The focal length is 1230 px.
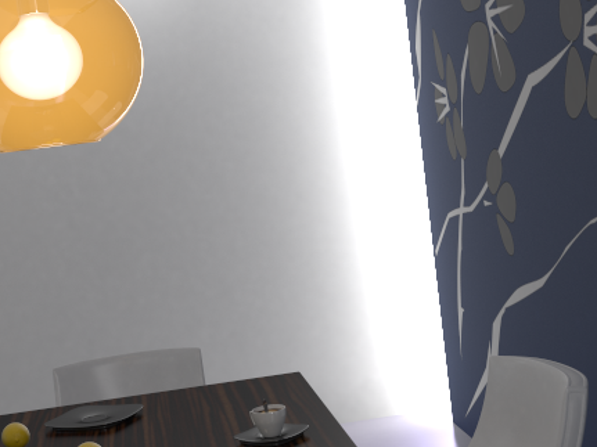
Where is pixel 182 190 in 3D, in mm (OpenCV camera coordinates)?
(-571, -164, 6022)

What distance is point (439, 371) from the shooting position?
6.26m

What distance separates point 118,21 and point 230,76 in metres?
4.00

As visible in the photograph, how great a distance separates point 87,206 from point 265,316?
1.03m

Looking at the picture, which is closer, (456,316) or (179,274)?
(456,316)

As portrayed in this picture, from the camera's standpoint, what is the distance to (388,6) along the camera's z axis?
611 cm

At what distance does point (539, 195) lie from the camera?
4.26m

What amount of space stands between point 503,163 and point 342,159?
5.27ft

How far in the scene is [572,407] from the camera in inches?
119

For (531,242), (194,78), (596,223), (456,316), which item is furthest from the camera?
(194,78)

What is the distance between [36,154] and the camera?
592cm

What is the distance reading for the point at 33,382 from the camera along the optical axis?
598 cm

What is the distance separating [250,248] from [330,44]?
1087 millimetres

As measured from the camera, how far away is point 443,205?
5.59 meters

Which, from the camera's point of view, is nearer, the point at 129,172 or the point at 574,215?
the point at 574,215

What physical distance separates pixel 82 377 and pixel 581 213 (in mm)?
1736

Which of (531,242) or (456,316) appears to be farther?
(456,316)

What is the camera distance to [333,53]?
608 cm

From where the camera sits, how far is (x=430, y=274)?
20.4ft

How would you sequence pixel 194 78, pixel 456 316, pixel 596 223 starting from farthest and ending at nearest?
1. pixel 194 78
2. pixel 456 316
3. pixel 596 223

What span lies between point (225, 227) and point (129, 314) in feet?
2.07

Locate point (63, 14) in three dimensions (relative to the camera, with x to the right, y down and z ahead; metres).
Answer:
(-0.38, -0.34, 1.97)

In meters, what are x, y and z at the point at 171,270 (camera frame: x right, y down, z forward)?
(-0.63, 0.23, 6.04)
